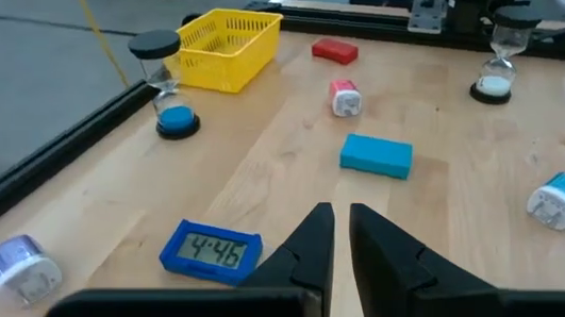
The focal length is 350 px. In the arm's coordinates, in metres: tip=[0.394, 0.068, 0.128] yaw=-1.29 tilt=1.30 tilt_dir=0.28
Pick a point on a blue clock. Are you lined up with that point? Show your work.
Blue clock: at (210, 248)
Spot straight below the gripper: below the image
Error right in the image ≈ -0.079 m
Error up in the image ≈ 0.080 m
Image right, in the arm's axes = (cos(yaw), sin(yaw)) = (cos(-1.29), sin(-1.29)) = (0.277, -0.961)
Image up, in the arm's axes = (-sin(yaw), cos(yaw)) = (0.961, 0.277)
Move = error right × image right + error up × image up = -0.079 × (0.277, -0.961) + 0.080 × (0.961, 0.277) = (0.055, 0.098) m
Target = tip + move = (0.394, 0.068) + (0.055, 0.098) = (0.449, 0.166) m
Distance to move = √(0.055² + 0.098²) = 0.112 m
Lined up (within 0.02 m)? 0.112 ≥ 0.02, so no
